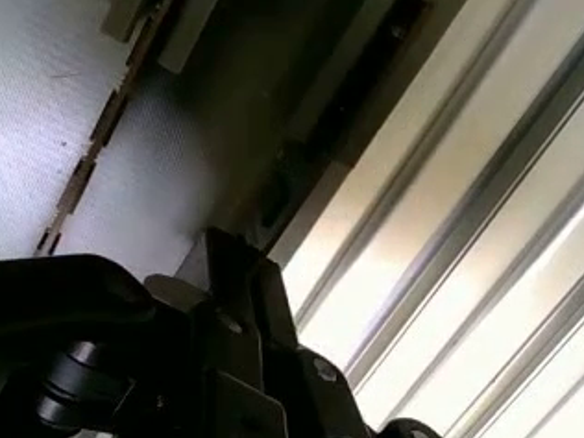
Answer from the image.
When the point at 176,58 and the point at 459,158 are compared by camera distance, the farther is the point at 459,158.
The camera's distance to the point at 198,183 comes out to 15.8cm.
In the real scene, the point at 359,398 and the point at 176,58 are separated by 10.2cm, point to point.
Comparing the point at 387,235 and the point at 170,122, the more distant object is the point at 387,235.
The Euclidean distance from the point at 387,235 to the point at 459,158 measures 2.3cm.
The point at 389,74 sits 13.4cm from the camera.
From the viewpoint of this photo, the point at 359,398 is 19.6cm away.
